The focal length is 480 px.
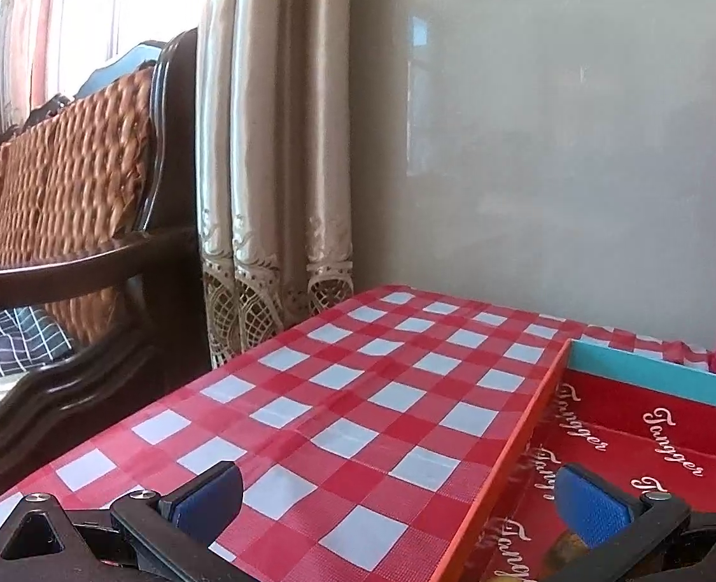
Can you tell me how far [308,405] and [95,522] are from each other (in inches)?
9.91

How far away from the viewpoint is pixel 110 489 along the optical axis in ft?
0.77

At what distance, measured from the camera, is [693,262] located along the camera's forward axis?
42.7 centimetres

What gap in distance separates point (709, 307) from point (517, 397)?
29.2cm

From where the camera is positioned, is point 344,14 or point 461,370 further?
point 344,14

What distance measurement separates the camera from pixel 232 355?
0.62 m

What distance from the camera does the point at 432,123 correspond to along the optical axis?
1.887ft

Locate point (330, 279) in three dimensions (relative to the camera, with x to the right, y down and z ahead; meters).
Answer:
(-0.036, -0.015, 0.626)

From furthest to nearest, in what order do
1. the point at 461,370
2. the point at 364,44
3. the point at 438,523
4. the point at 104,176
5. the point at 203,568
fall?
1. the point at 104,176
2. the point at 364,44
3. the point at 461,370
4. the point at 438,523
5. the point at 203,568

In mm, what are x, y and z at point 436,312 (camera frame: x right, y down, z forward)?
(85, 23, 507)

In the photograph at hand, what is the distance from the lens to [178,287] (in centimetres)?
67.9

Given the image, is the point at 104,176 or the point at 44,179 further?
the point at 44,179

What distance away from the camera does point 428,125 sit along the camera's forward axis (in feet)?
1.90

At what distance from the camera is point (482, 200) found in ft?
1.84

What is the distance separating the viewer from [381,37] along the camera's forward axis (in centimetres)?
58.3

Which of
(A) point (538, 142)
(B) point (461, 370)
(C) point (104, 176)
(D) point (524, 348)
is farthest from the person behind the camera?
(C) point (104, 176)

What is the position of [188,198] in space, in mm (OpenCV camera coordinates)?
(-260, -146, 688)

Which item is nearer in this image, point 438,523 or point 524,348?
point 438,523

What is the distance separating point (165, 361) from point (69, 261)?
0.24m

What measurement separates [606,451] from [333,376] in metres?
0.21

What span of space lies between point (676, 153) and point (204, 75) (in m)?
0.57

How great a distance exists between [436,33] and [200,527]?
60.2 centimetres

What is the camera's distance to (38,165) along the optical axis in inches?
37.94
